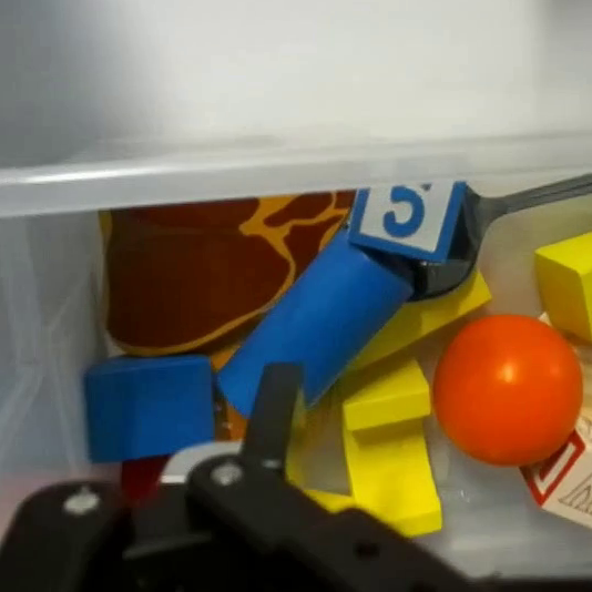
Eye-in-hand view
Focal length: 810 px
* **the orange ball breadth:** 4.9 cm
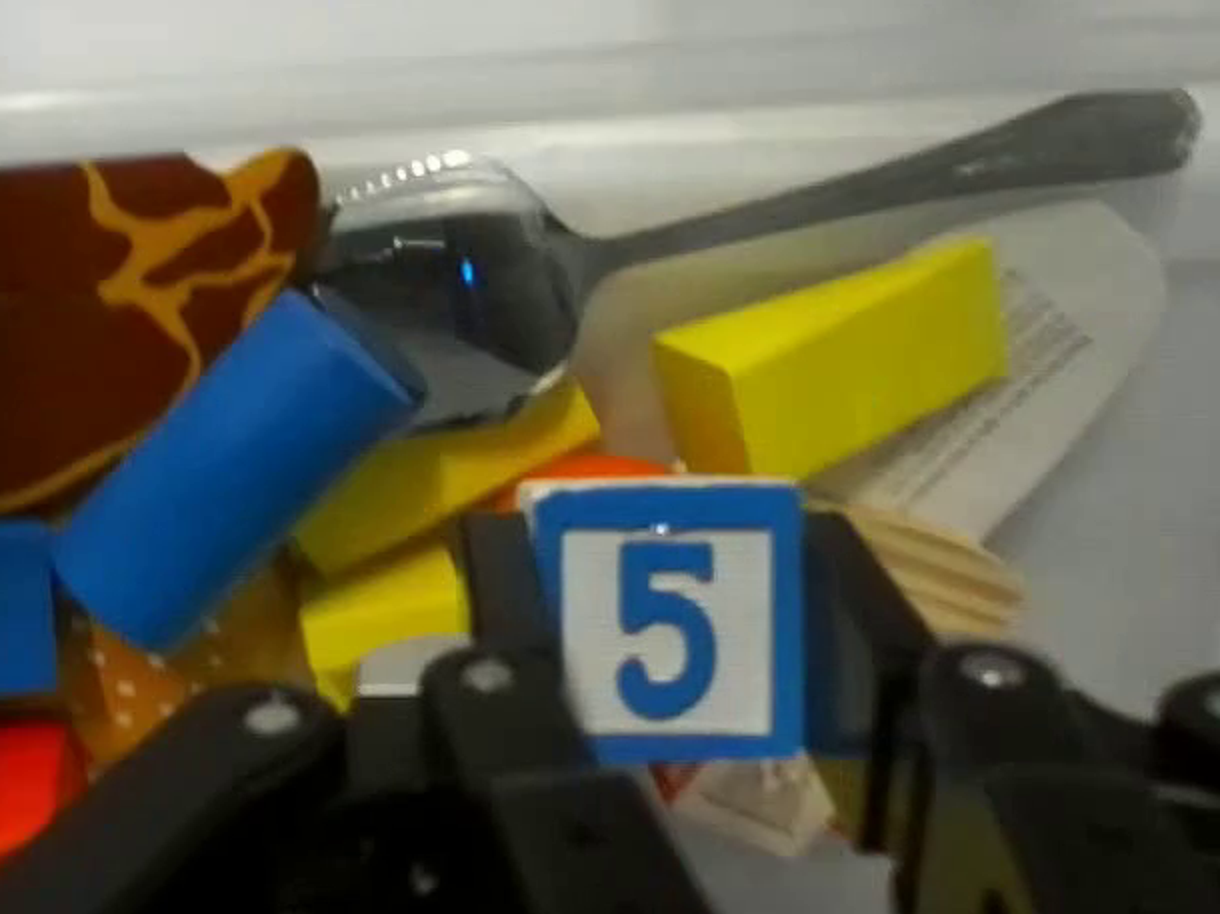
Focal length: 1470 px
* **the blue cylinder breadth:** 2.6 cm
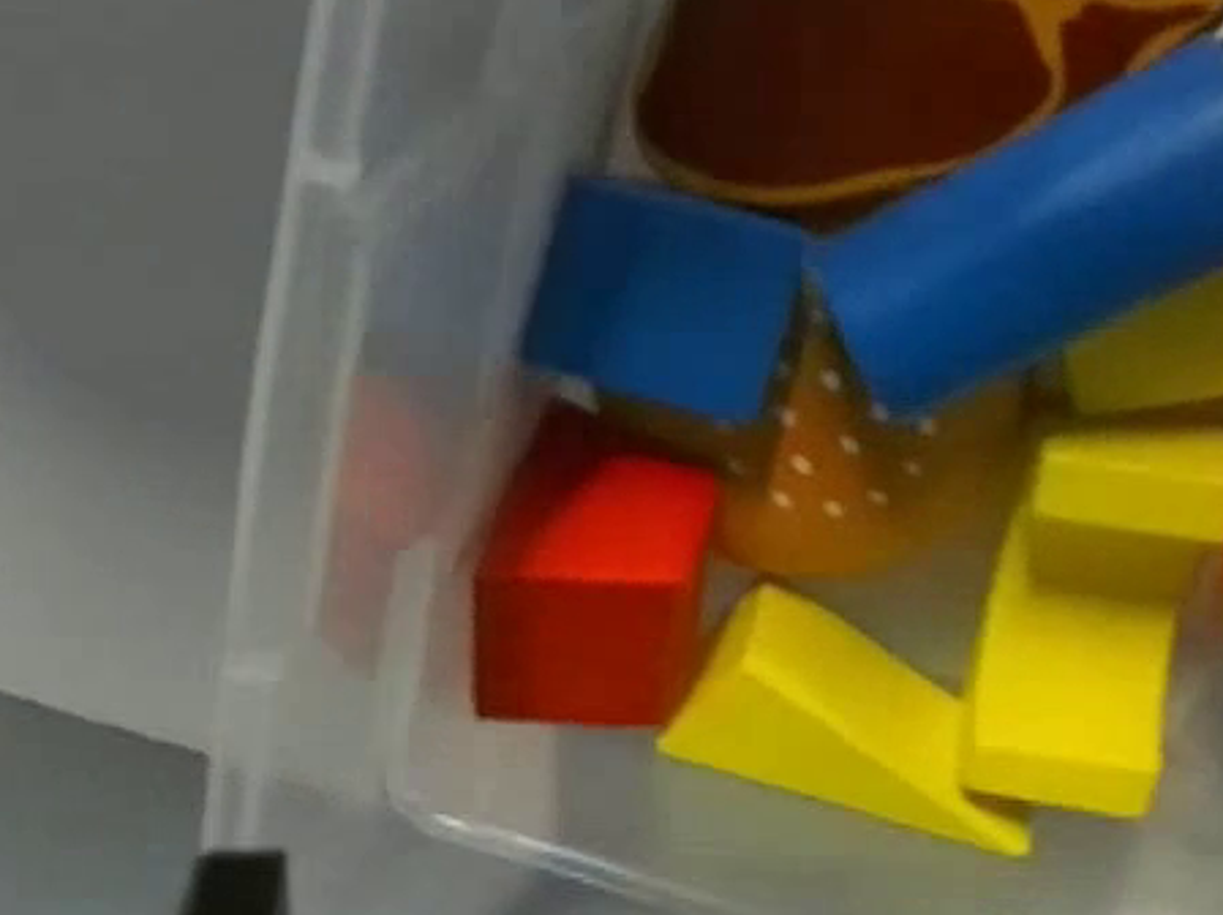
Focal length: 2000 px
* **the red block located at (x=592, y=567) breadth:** 3.4 cm
